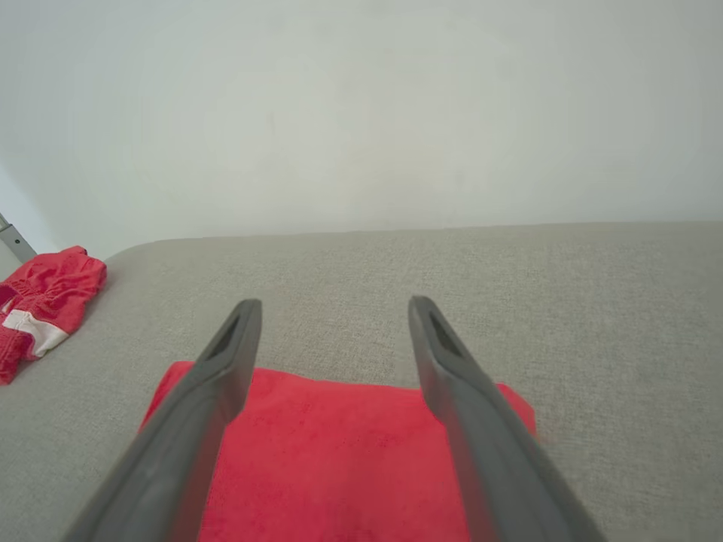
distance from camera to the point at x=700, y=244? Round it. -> About 30 centimetres
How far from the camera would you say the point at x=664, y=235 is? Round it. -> About 32 centimetres
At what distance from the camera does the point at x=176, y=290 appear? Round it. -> About 42 centimetres
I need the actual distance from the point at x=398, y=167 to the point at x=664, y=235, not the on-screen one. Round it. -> About 33 centimetres
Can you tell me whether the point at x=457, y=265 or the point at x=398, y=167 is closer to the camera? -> The point at x=457, y=265
